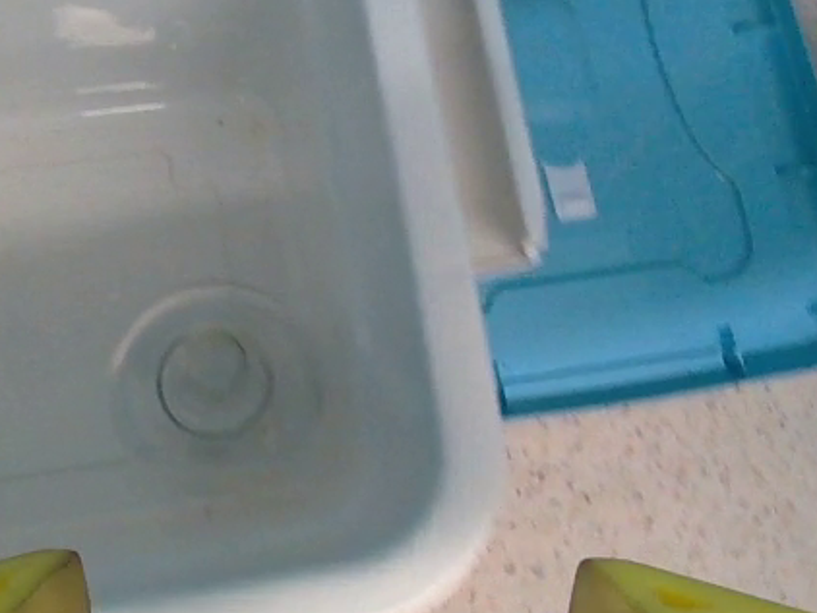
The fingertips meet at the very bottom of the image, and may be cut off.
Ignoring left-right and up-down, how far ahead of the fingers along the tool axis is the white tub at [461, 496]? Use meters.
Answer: 0.049 meters in the pointing direction.
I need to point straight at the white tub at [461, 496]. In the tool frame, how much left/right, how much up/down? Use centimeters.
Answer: Move the gripper 2.6 centimeters right and 2.5 centimeters down.
